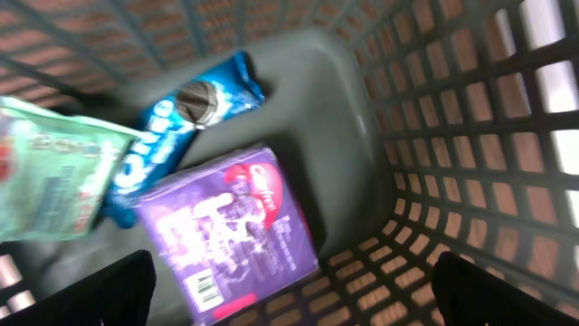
Reading the image from its right edge, does the green packet located at [61, 149] come later than the blue Oreo biscuit pack?
1) no
2) yes
-> 2
After trading the spots of the green packet located at [61, 149] and the blue Oreo biscuit pack, which way would the blue Oreo biscuit pack have moved in the picture, left or right?
1) left
2) right
-> 1
